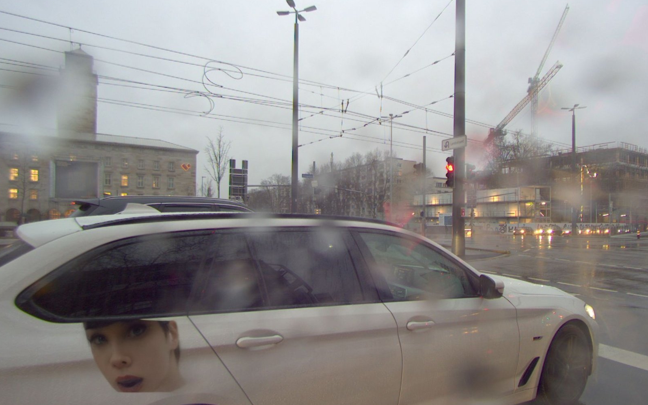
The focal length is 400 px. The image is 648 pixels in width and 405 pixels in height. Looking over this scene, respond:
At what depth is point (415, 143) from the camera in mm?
15228

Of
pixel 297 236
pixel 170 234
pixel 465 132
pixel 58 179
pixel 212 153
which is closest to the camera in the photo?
pixel 170 234

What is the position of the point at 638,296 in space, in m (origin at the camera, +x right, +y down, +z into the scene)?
(5.75, 1.66, 7.08)

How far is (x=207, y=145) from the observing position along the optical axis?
22.5 meters

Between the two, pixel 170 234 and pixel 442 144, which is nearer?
pixel 170 234

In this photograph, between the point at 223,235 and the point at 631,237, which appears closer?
the point at 223,235

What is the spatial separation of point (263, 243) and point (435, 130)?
13.8 m

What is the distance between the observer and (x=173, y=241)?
1989mm

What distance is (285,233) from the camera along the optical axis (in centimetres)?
231

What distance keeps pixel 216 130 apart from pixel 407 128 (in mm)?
11686

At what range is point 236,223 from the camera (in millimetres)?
2105

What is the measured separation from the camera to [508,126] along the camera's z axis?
13.9m

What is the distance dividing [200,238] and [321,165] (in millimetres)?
21614

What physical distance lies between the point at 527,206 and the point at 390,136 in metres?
70.1

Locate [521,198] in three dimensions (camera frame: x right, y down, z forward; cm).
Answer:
(3651, -78, 7287)

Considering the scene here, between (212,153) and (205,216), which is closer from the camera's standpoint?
(205,216)

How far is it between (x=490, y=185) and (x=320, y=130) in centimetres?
6503

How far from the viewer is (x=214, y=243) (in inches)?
81.0

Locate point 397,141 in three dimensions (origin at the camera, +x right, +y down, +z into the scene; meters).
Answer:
(2.79, -2.22, 15.16)

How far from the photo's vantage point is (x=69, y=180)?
47.4 meters

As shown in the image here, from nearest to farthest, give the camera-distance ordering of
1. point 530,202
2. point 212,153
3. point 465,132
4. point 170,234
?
point 170,234
point 465,132
point 212,153
point 530,202

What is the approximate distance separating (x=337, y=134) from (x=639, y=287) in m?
17.3

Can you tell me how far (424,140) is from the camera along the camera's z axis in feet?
49.4
